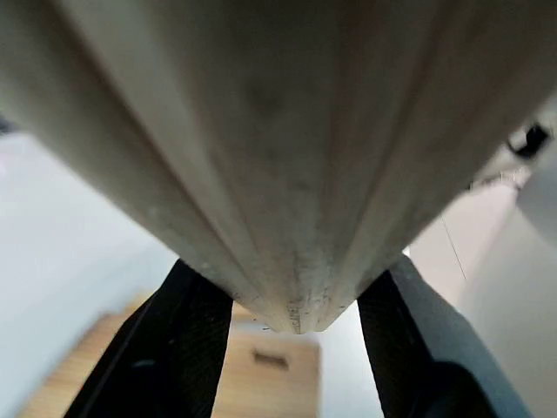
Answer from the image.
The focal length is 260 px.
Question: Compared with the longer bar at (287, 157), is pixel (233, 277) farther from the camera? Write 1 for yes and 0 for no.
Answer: 1

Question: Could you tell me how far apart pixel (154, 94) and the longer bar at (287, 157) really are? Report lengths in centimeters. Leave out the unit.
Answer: 1.7

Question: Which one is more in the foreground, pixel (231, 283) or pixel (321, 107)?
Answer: pixel (321, 107)

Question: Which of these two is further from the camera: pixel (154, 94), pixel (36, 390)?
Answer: pixel (36, 390)

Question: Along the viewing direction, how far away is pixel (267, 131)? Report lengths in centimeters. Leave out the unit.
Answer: 3.3

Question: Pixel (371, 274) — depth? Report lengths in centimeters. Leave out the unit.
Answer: 6.5

